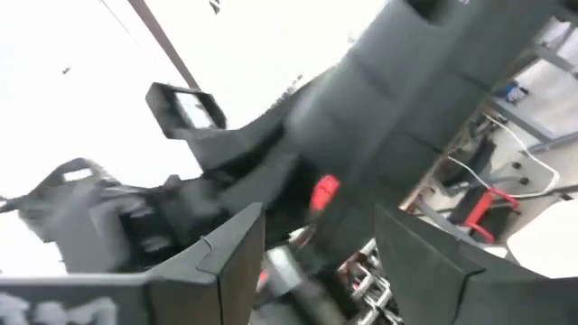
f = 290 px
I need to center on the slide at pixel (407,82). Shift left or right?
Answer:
That's right.
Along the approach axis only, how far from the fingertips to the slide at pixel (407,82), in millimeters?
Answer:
13 millimeters more.
